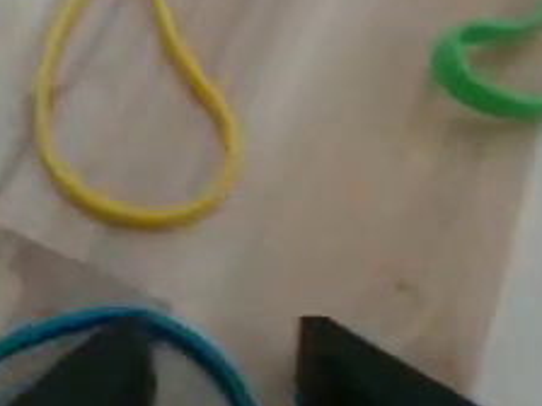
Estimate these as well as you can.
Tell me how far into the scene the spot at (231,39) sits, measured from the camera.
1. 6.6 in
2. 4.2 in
2. 4.2 in
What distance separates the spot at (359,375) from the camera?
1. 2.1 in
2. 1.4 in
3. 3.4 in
3. 3.4 in
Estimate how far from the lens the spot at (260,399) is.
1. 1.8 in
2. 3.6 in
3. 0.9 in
2. 3.6 in
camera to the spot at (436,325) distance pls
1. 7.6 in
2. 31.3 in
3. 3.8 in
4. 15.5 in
3. 3.8 in
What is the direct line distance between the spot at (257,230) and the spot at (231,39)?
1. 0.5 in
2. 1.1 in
2. 1.1 in
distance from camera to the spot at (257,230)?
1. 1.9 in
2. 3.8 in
2. 3.8 in
